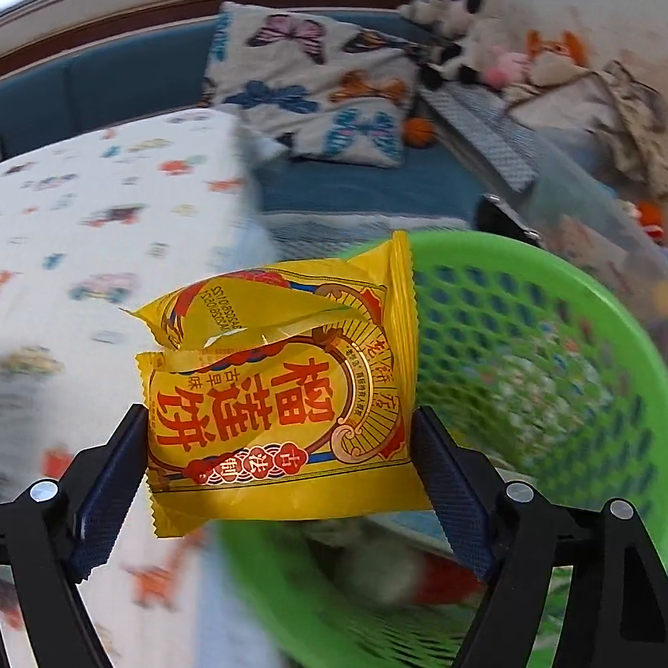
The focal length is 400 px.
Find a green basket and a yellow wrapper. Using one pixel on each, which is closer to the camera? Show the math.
Green basket: at (520, 334), depth ≈ 25.8 cm
Yellow wrapper: at (281, 380), depth ≈ 10.7 cm
Compare the depths: 10.7 < 25.8
Closer to the camera: yellow wrapper
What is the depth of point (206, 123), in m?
0.417
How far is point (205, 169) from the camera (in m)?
0.335
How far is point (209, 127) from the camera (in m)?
0.408
